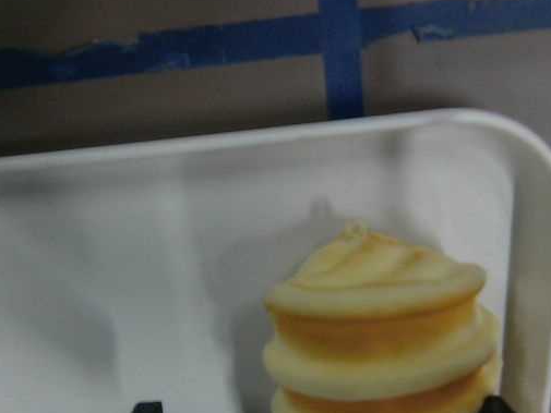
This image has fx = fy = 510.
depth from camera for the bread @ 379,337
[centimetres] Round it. Depth: 12 cm.
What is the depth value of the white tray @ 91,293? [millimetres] About 155 mm.
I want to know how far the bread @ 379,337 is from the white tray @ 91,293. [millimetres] It comes to 89 mm.
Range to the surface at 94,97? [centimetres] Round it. Roughly 14 cm from the viewpoint.
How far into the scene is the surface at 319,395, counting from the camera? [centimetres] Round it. 12 cm or so.
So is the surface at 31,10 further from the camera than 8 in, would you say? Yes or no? no
